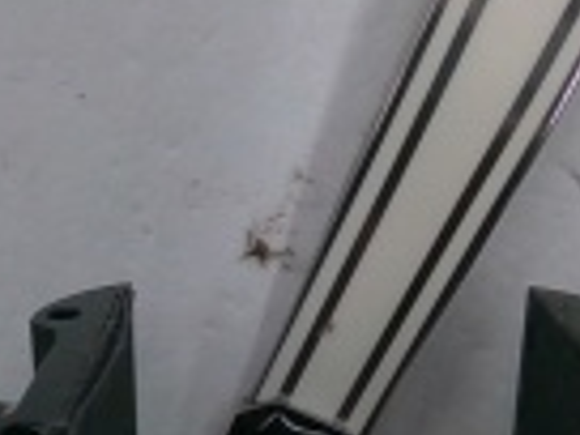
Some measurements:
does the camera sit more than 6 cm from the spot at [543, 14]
Yep

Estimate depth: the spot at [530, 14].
Close to 9.7 cm.

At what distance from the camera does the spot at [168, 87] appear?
Around 11.2 cm.

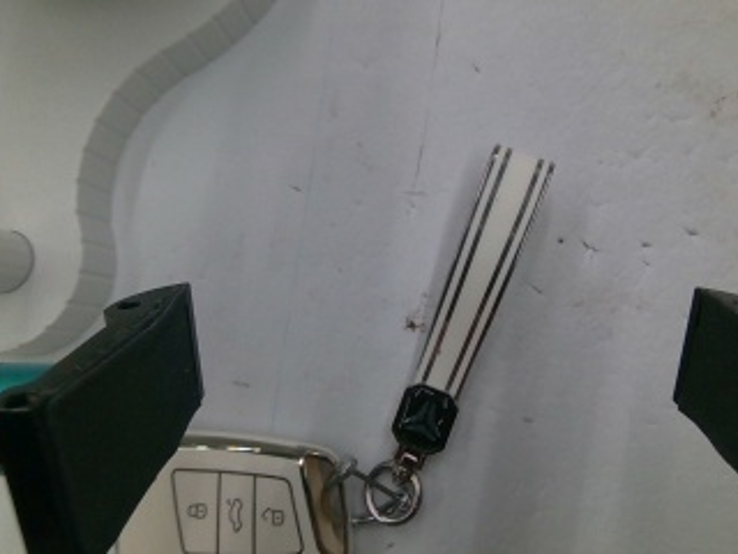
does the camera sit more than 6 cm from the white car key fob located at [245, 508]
Yep

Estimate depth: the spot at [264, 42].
Close to 17.3 cm.

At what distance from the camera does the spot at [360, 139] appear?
Around 16.3 cm.

